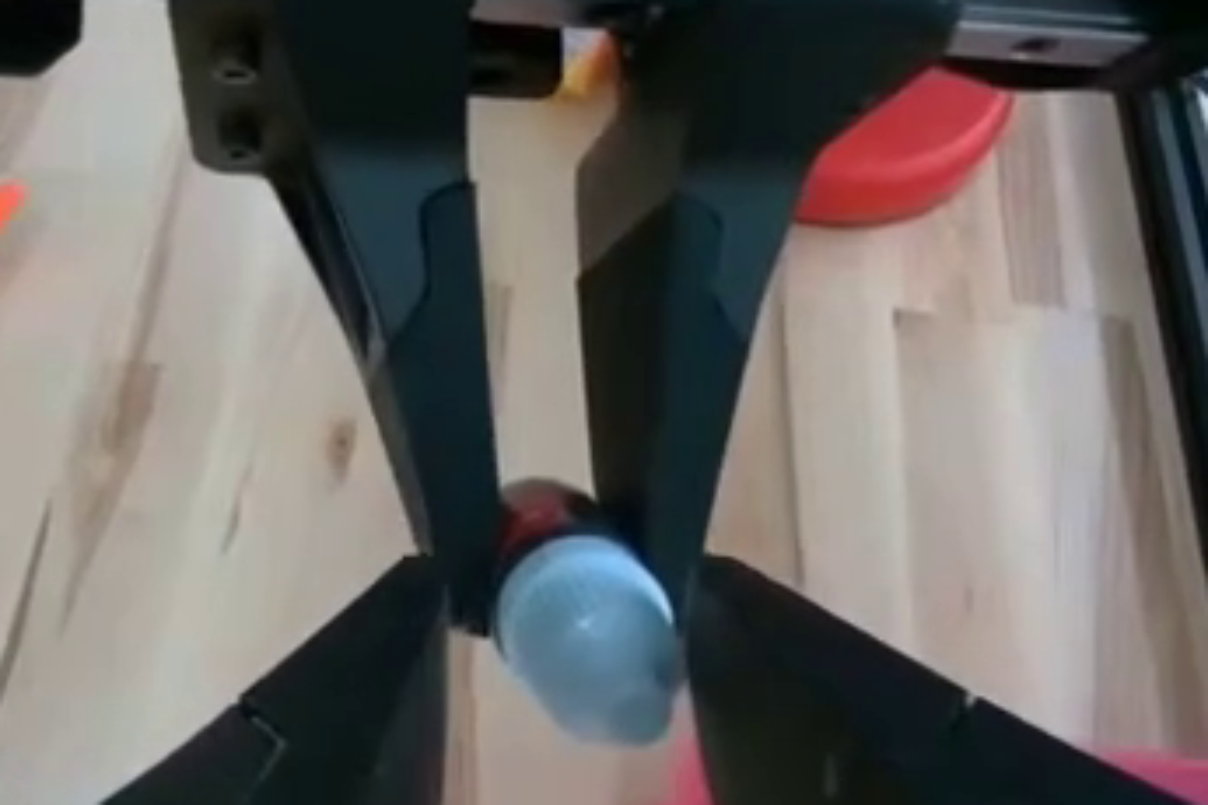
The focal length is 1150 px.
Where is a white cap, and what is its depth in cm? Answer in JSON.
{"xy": [582, 610], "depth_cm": 11.1}
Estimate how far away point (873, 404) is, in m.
0.378
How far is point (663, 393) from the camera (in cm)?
12.7
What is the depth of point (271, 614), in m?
0.331
